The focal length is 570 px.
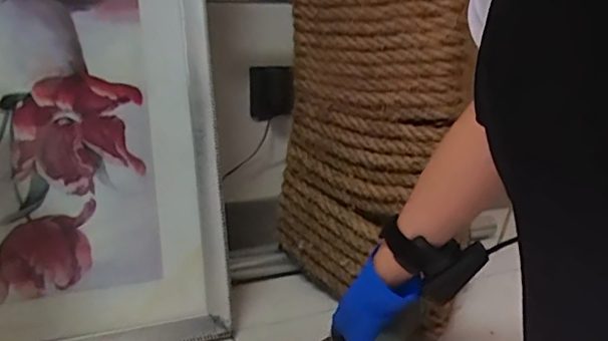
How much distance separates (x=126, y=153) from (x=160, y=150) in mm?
39

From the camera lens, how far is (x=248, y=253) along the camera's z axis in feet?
3.10

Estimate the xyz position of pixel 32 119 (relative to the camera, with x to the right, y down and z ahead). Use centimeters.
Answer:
(-31.5, -5.9, 66.1)

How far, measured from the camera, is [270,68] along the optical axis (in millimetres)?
1035

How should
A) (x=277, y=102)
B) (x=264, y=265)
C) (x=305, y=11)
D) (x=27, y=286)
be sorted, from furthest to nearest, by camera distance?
1. (x=277, y=102)
2. (x=264, y=265)
3. (x=305, y=11)
4. (x=27, y=286)

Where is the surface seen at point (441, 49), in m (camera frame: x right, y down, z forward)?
(0.155, -0.136, 0.639)

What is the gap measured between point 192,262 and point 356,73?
328 millimetres

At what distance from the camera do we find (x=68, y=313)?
2.165 feet

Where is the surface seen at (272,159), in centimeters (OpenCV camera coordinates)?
(-6.0, -2.0, 108.1)

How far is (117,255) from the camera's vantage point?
687mm

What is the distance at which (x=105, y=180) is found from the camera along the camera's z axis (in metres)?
0.69

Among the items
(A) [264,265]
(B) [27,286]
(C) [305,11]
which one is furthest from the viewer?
(A) [264,265]

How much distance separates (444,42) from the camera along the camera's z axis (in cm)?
63.3

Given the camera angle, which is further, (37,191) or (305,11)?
(305,11)

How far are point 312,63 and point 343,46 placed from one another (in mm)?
49

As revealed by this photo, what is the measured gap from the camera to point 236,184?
1.02 metres

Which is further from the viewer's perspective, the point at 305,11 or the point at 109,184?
the point at 305,11

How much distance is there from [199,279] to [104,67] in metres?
0.29

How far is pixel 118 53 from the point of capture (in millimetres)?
755

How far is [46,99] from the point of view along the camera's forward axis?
0.67 meters

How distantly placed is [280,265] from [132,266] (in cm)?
26.4

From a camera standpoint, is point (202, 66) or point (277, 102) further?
point (277, 102)

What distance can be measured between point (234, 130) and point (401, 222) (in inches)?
20.44
